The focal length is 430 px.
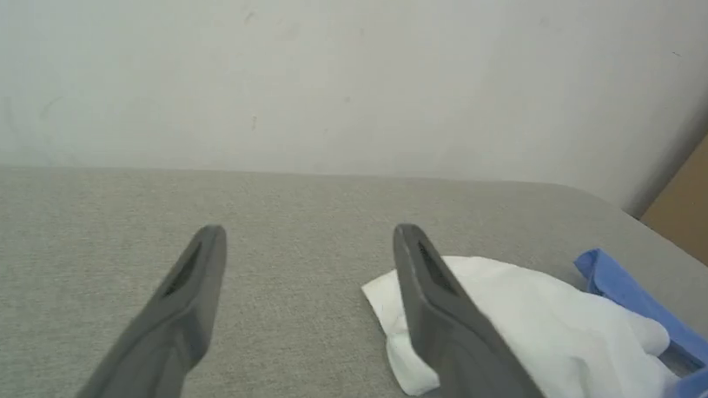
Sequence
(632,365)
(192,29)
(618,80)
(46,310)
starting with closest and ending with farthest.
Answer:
1. (46,310)
2. (632,365)
3. (192,29)
4. (618,80)

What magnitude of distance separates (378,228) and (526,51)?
1.425ft

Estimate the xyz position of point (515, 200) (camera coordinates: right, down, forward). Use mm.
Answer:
(206, 1, 569)

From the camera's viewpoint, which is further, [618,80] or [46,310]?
[618,80]

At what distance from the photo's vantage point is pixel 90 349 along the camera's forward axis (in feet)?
0.667

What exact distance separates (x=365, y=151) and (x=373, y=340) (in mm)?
402

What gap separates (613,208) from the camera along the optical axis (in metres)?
0.670

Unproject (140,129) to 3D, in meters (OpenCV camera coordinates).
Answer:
(-0.251, -0.080, 0.480)

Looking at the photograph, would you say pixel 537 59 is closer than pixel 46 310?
No

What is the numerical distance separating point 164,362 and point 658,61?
3.238 feet

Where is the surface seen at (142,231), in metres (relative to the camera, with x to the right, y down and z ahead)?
(-0.148, 0.023, 0.290)

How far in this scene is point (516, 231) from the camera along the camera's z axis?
0.475 meters

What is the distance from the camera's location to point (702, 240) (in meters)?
0.956

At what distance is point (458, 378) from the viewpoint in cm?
7.2

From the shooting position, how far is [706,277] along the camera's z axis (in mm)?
539

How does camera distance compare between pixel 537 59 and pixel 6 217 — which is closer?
pixel 6 217

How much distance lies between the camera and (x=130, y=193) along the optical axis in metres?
0.327

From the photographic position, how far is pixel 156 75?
0.452m

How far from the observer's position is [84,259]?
252mm

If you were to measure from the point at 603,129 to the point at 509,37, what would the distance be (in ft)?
1.216

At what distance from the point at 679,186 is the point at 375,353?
1027 millimetres

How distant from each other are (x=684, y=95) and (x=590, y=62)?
13.60 inches

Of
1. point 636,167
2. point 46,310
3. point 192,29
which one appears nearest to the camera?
point 46,310
